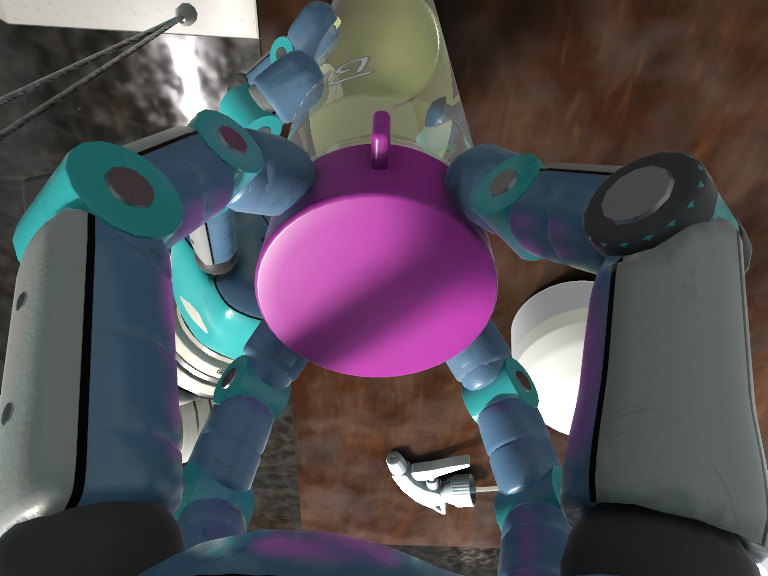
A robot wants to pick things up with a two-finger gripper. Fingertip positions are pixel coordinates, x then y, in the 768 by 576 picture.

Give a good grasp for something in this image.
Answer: [[390, 475], [476, 471]]

